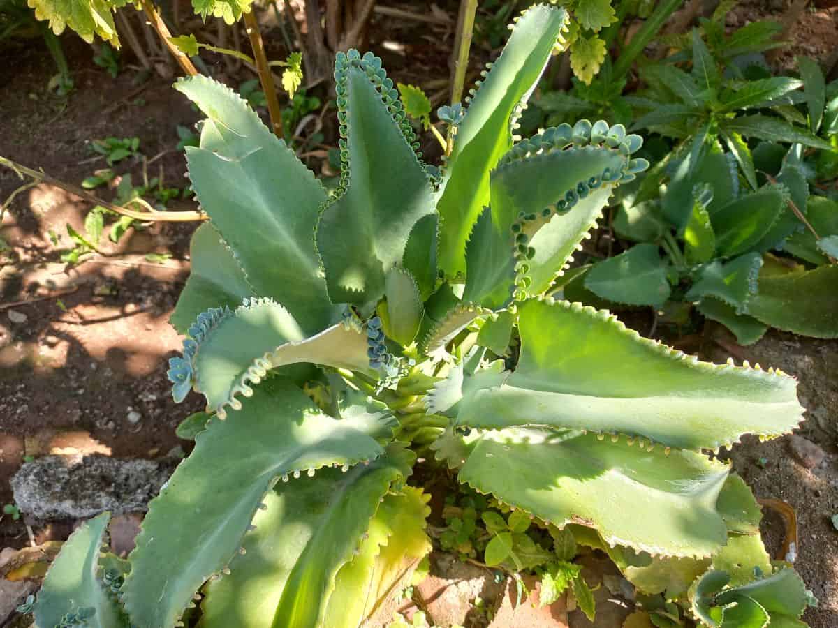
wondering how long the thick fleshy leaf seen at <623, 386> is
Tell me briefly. About 16.3 centimetres, I think.
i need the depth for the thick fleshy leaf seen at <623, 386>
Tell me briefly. Around 42.8 centimetres.
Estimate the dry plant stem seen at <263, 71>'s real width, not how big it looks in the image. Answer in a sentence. That'd be about 0.8 centimetres.
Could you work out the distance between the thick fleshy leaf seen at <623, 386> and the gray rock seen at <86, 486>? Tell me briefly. Estimated: 34.3 centimetres.
